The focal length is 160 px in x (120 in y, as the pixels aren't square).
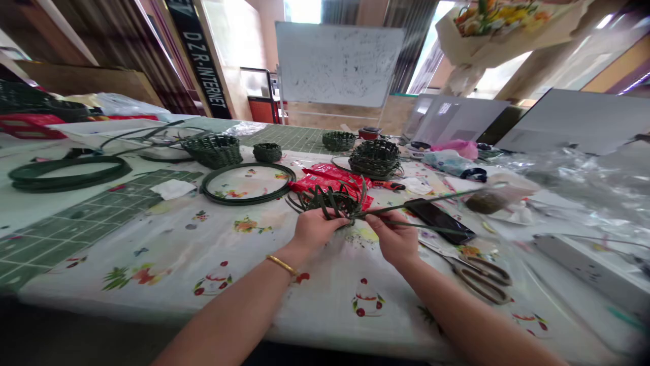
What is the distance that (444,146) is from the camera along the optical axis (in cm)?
88.2

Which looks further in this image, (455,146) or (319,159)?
(455,146)

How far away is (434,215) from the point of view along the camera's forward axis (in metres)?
0.43

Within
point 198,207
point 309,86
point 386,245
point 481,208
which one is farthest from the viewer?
point 309,86

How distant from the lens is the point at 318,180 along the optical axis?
47.9 cm

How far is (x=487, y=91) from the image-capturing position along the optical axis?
1999mm

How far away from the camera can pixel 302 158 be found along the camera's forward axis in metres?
0.69

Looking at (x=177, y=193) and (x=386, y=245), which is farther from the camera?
(x=177, y=193)

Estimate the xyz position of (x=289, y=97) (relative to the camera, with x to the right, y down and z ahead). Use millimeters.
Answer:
(-452, -1349, 1874)

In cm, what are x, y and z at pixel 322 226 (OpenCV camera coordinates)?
(-0.9, 9.2, 26.0)

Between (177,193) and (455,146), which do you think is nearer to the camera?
(177,193)

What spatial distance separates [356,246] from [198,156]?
580 mm

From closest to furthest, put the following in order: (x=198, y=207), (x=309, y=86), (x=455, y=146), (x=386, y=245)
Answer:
(x=386, y=245) < (x=198, y=207) < (x=455, y=146) < (x=309, y=86)

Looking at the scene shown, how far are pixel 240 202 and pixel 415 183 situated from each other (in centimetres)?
56.9

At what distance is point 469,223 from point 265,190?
0.58 meters

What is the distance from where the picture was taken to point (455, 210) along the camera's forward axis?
18.39 inches

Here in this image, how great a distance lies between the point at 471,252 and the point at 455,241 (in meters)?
0.04

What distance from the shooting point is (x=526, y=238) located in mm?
393

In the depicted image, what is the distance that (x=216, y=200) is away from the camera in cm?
42.7

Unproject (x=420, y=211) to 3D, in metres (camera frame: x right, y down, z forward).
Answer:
(0.258, 0.101, 0.445)

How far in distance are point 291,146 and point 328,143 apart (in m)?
0.20

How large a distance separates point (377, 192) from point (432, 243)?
226 mm

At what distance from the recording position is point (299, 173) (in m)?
0.58
